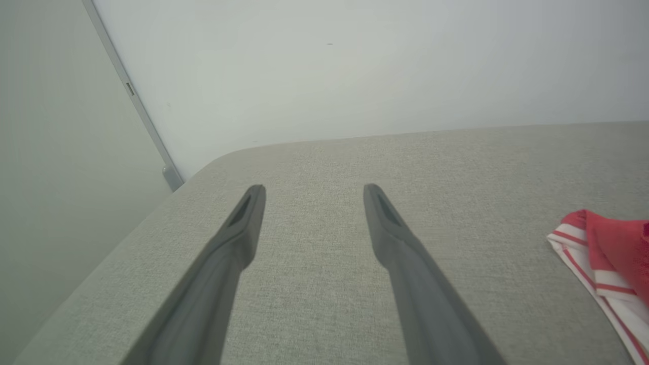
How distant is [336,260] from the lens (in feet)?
0.779

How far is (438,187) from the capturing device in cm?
29.8

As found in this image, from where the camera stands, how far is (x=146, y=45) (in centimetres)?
66.7

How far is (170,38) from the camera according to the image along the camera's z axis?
0.645 metres

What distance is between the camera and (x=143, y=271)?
279mm

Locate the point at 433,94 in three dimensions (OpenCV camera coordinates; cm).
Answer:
(26.2, -19.4, 60.0)

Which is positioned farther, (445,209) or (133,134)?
(133,134)

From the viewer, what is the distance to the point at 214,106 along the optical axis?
732mm

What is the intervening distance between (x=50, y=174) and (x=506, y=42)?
1066 millimetres

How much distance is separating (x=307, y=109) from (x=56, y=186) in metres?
0.635

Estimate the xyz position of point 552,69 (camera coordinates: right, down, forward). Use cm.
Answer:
(50.2, -23.2, 52.4)

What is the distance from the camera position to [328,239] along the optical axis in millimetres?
262

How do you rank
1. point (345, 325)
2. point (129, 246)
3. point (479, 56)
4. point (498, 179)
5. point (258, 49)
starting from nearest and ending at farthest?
point (345, 325), point (498, 179), point (129, 246), point (479, 56), point (258, 49)

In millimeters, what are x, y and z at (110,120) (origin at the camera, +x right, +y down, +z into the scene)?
(-609, -150, 673)

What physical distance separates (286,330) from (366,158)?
10.58 inches

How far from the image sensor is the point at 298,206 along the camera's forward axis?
31.8 cm

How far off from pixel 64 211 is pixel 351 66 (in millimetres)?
780

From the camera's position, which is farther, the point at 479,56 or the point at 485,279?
the point at 479,56

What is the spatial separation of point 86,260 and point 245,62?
0.663 metres

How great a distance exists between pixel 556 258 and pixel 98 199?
921 mm

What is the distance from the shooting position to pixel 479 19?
1.654 feet

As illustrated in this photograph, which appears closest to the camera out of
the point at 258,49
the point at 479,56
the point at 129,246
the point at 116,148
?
the point at 129,246

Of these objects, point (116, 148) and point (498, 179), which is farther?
point (116, 148)
